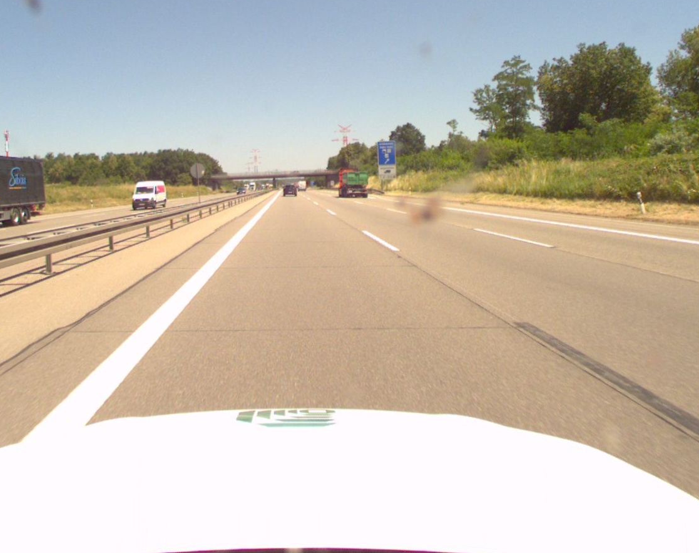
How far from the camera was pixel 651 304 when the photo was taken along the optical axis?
807 centimetres

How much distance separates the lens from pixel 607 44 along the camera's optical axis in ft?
242

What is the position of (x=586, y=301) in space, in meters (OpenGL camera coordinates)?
(2.93, -0.26, -8.20)

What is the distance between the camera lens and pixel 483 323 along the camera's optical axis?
6879 millimetres

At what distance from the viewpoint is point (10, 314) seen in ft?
23.7

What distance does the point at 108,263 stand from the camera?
12.0 m

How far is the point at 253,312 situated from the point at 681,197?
2373 centimetres

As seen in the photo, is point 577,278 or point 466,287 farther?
point 577,278

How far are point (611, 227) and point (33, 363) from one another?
19.9m

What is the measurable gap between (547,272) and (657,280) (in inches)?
61.9

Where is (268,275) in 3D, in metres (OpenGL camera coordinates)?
(-1.44, 0.04, -10.42)

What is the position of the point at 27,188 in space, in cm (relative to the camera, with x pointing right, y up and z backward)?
(-1973, 514, -3472)

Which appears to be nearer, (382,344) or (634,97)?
(382,344)

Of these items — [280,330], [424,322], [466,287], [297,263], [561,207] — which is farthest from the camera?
[561,207]

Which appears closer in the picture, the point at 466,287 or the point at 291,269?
the point at 466,287

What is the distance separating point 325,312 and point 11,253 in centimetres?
487

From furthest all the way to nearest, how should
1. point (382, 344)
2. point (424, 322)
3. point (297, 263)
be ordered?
point (297, 263) > point (424, 322) > point (382, 344)

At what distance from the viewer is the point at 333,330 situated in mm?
6451

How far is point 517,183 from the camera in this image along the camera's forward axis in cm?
4452

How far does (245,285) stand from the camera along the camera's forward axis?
363 inches

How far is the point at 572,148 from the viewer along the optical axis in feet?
172

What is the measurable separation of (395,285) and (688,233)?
43.8 feet

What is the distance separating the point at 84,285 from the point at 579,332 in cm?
703
